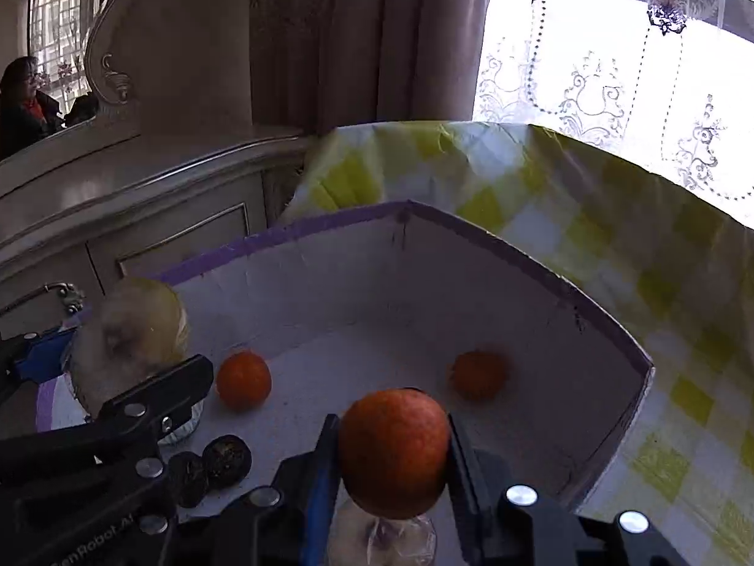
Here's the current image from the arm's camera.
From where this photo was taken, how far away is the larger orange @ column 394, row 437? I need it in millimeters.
95 millimeters
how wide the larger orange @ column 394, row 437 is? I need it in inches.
1 inch
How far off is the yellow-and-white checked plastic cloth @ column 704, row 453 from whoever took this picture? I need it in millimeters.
263 millimeters
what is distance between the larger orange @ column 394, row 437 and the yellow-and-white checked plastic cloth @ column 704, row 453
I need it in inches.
14 inches
